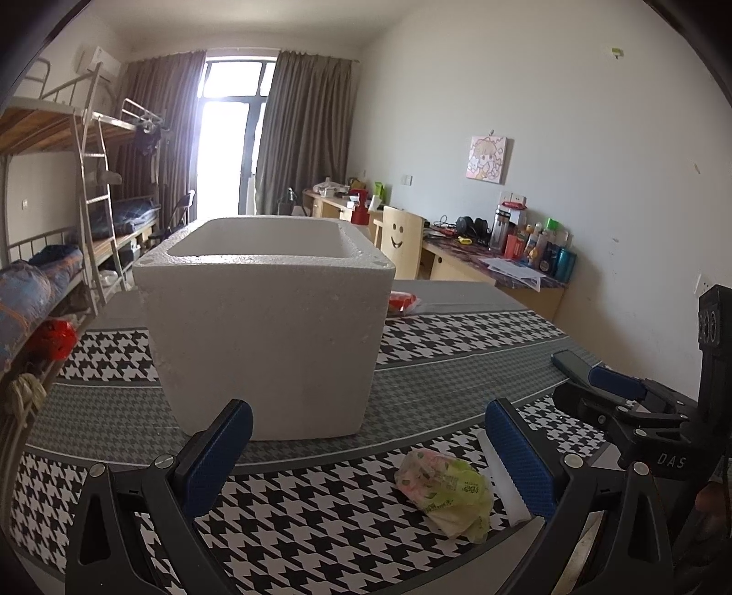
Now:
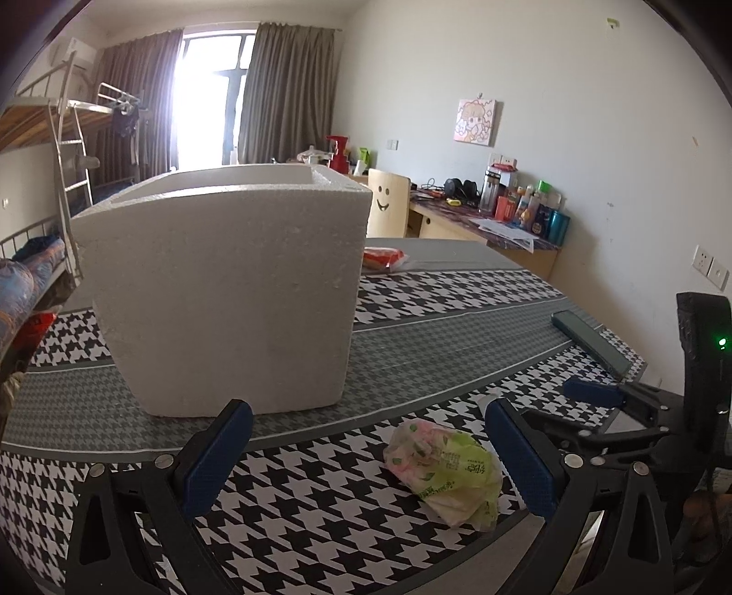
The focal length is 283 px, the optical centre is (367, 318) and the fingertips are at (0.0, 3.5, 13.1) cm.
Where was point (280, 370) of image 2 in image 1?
[311, 405]
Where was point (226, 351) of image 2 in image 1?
[268, 388]
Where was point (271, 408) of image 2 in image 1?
[299, 435]
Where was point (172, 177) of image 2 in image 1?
[213, 224]
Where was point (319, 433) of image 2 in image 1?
[340, 458]
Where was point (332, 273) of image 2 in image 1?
[361, 331]
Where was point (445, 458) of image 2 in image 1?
[445, 481]
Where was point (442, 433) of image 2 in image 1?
[444, 460]
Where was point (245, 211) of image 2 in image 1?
[295, 281]
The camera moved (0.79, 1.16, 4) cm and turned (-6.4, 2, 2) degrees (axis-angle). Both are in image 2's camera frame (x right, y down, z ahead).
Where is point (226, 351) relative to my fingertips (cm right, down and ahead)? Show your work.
Same point in image 1: (268, 388)
Lens distortion: too large to triangulate
Depth by eye ≈ 15.4 cm
Right of the camera ≈ -8.5 cm
Down from the camera ≈ 2.0 cm
Offset = (right, down, depth) - fingertips = (-8.5, 2.0, 15.4) - (0.0, 3.5, 13.1) = (-8.5, -1.5, 2.3) cm
Between the fingers? no
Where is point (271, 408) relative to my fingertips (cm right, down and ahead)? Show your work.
Same point in image 1: (299, 435)
Lens distortion: too large to triangulate
Depth by eye ≈ 19.5 cm
Right of the camera ≈ -7.2 cm
Down from the camera ≈ 6.7 cm
Offset = (right, down, depth) - fingertips = (-7.2, 6.7, 19.5) - (0.0, 3.5, 13.1) = (-7.2, 3.2, 6.4) cm
Between the fingers? no
